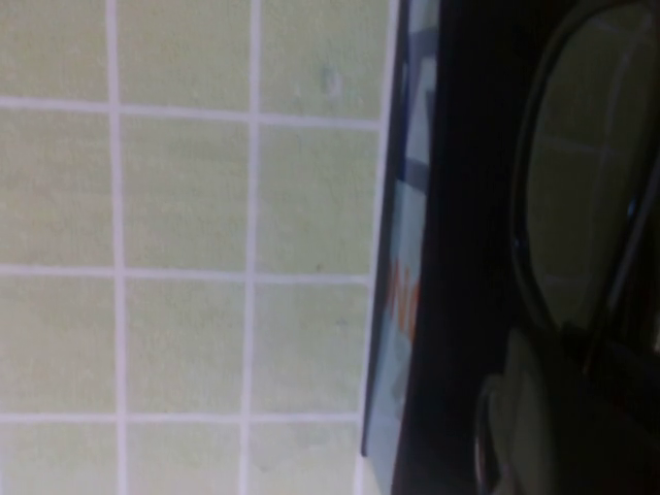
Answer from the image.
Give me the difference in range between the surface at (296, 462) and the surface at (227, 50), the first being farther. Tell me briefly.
About 3.5cm further away.
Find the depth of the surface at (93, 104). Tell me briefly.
Depth: 18.0cm.
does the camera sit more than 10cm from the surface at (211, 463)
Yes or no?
Yes
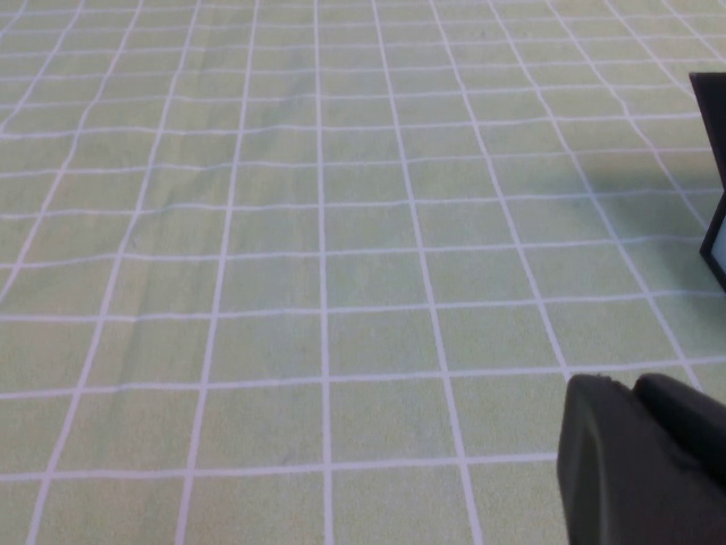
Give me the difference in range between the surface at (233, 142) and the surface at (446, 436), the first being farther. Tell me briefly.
About 17.7cm further away.
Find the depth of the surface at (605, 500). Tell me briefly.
Depth: 7.1cm.
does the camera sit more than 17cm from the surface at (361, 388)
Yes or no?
Yes
